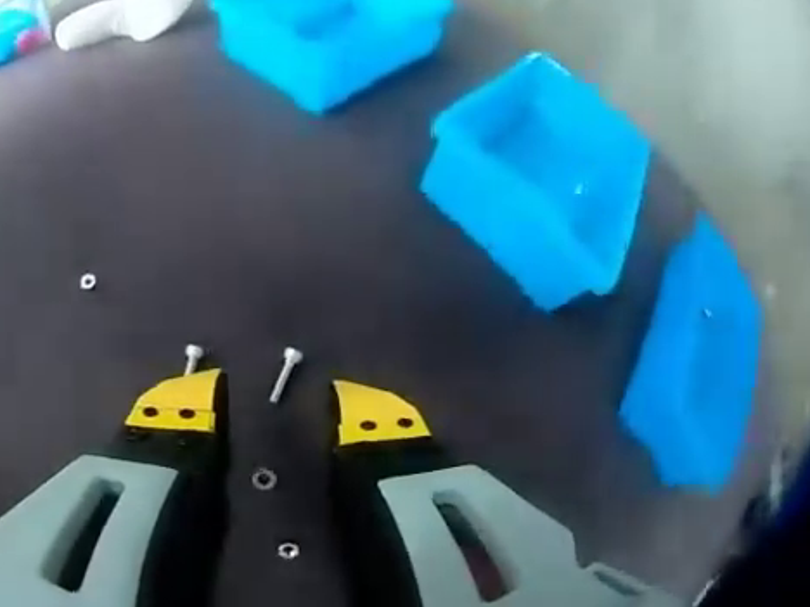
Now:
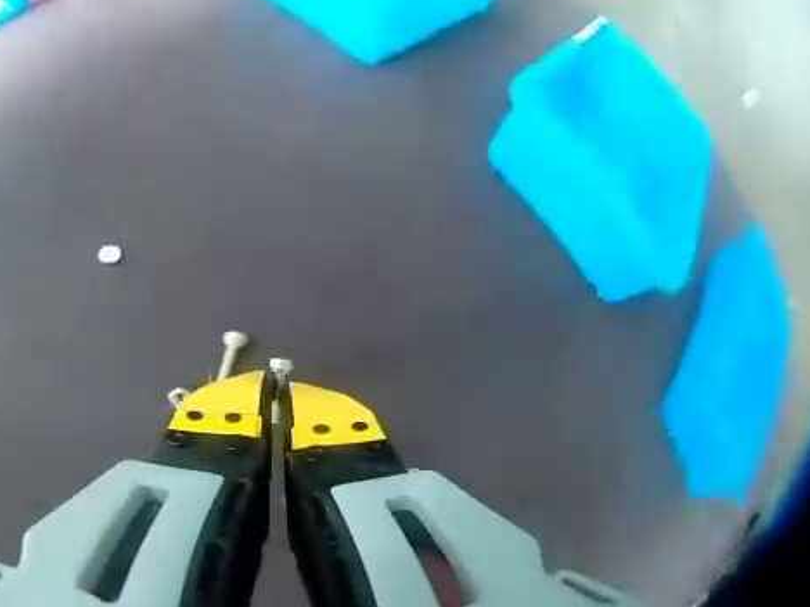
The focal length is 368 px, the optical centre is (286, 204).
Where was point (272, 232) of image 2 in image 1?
[227, 260]
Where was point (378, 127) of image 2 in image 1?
[321, 168]
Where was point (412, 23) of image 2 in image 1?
[355, 74]
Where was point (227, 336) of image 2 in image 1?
[188, 349]
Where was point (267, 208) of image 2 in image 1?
[223, 240]
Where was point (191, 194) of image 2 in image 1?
[157, 229]
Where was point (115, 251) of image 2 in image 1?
[90, 279]
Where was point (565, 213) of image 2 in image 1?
[497, 232]
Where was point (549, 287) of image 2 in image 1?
[487, 300]
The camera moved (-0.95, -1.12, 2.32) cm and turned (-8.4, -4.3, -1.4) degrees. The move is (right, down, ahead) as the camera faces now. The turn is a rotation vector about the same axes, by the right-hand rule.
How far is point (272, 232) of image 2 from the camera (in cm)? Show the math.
Match in image 1: (227, 260)
Lens distortion: small
With the camera's turn undone = (227, 260) rotated by (8.4, 4.3, 1.4) degrees = (255, 204)
Shift in y = 204 - 232 = -28 px
Pixels from centre = 204 - 204 = 0 px
Depth = (focal length * move down - pixels from centre * move ahead) / shift = (368 * (-1.12) - 0 * 2.32) / (-28) = (-412.16 - 0) / (-28) = -412.16 / (-28) = 14.7 cm
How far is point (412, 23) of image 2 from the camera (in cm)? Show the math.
Match in image 1: (355, 74)
Lens distortion: too large to triangulate
Depth by eye: about 18.9 cm
